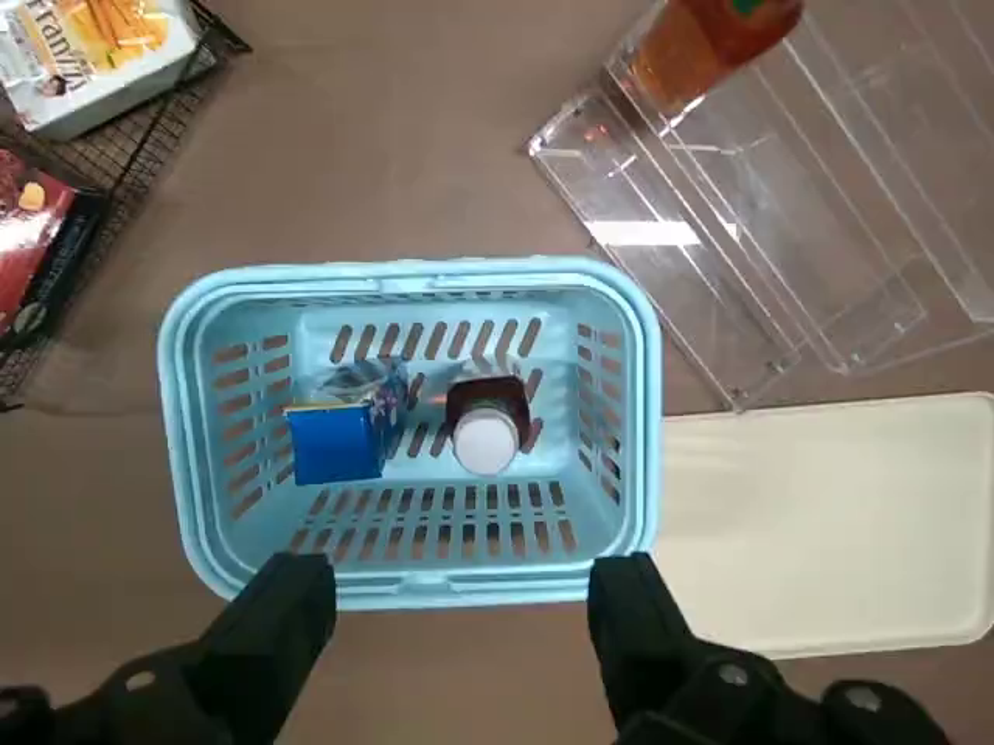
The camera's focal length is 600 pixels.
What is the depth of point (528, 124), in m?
0.529
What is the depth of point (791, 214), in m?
0.545
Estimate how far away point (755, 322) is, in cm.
56.1
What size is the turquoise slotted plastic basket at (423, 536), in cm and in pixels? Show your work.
Real size ≈ 31.8 cm
Edge pixels: (168, 441), (659, 427)
Size in pixels = √((659 − 168)² + (441 − 427)²) = 491 px
